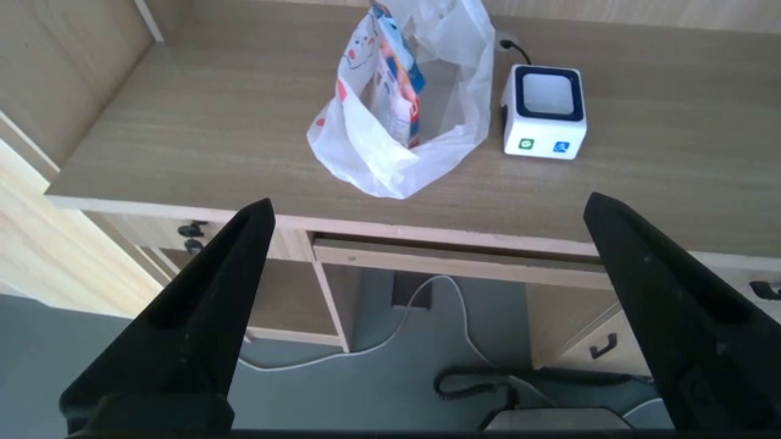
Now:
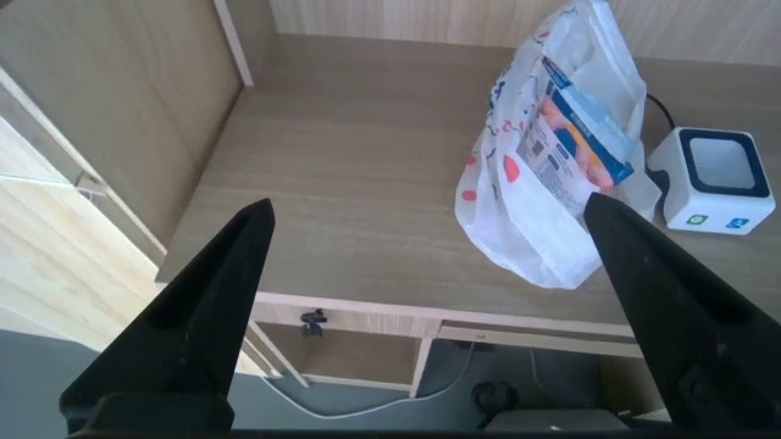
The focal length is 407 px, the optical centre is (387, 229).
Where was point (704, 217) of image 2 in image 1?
[531, 141]
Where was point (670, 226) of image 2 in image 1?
[507, 151]
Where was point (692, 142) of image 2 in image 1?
[526, 77]
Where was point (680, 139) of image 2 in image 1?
[515, 74]
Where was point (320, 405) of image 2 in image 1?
[260, 358]
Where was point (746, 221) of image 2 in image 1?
[567, 144]
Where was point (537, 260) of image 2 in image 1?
[371, 173]
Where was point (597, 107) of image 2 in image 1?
[399, 31]
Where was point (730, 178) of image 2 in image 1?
[553, 106]
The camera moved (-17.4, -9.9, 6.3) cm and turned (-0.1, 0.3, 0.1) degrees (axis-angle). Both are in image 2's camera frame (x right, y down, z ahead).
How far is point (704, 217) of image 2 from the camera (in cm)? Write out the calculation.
In image 1: (531, 141)
Lens distortion: small
With the camera's turn undone = (531, 141) rotated by (0.1, -0.3, -0.1) degrees = (529, 140)
Shift in x = 529 - 704 = -175 px
Pixels from centre = 529 - 387 = 142 px
Depth = (focal length * move right - pixels from centre * move ahead) / shift = (407 * (-17.4) - 142 * 6.3) / (-175) = (-7081.8 - 894.6) / (-175) = -7976.4 / (-175) = 45.6 cm
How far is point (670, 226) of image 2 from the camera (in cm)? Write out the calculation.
In image 1: (507, 151)
Lens distortion: small
With the camera's turn undone = (507, 151) rotated by (0.1, -0.3, -0.1) degrees = (505, 150)
Shift in x = 505 - 670 = -165 px
Pixels from centre = 505 - 387 = 118 px
Depth = (focal length * move right - pixels from centre * move ahead) / shift = (407 * (-17.4) - 118 * 6.3) / (-165) = (-7081.8 - 743.4) / (-165) = -7825.2 / (-165) = 47.4 cm
